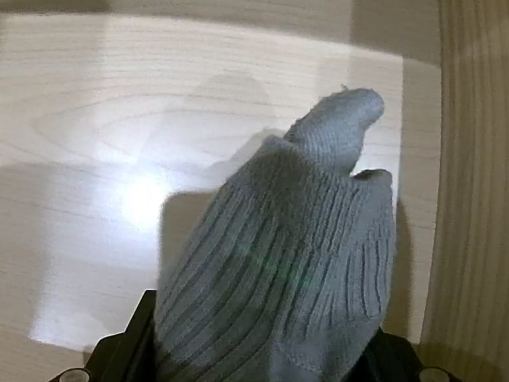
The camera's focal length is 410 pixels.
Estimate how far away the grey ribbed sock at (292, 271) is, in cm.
9.1
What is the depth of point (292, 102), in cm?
16.3
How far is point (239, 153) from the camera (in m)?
0.160
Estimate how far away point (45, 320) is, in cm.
15.0
